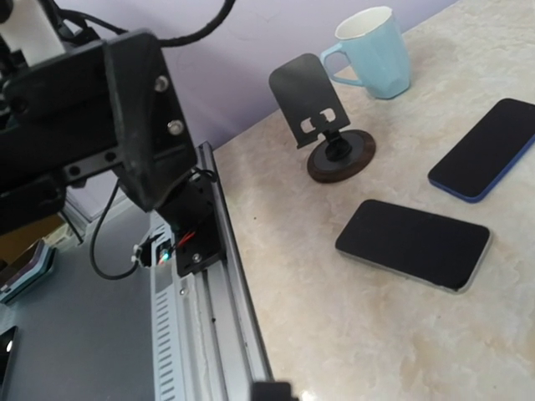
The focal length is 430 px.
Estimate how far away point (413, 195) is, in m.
0.438
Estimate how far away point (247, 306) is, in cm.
45.2
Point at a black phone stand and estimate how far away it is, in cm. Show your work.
Position in the image: (311, 106)
Edges: (288, 63), (352, 175)
Span in the image = sqrt((352 - 288)^2 + (175 - 63)^2) = 129 px
Physical span ≈ 15.4 cm
Distance = focal length * physical span / span in the image = 430 * 15.4 / 129 = 51.3 cm
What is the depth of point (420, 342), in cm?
32.7
